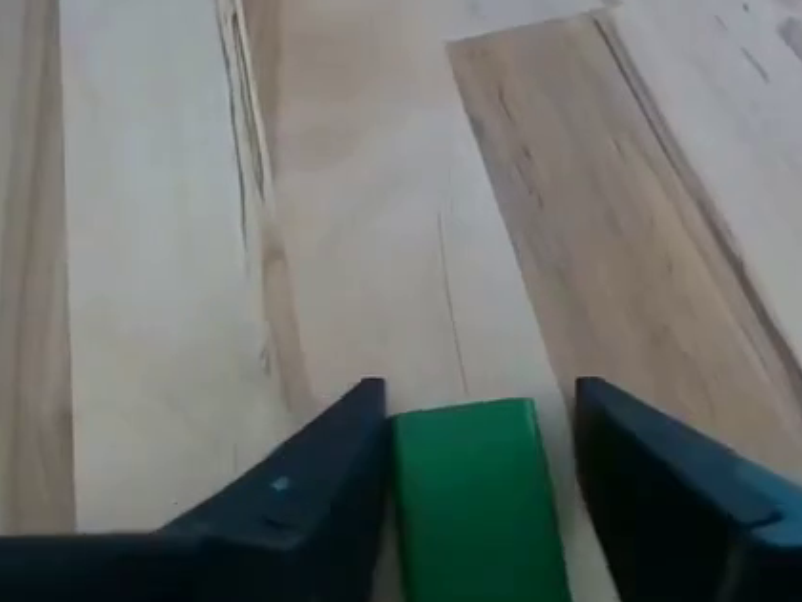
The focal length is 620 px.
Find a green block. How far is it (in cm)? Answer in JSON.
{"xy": [472, 511], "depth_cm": 8.7}
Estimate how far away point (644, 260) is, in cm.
10.3
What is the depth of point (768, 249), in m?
0.103
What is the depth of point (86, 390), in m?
0.098
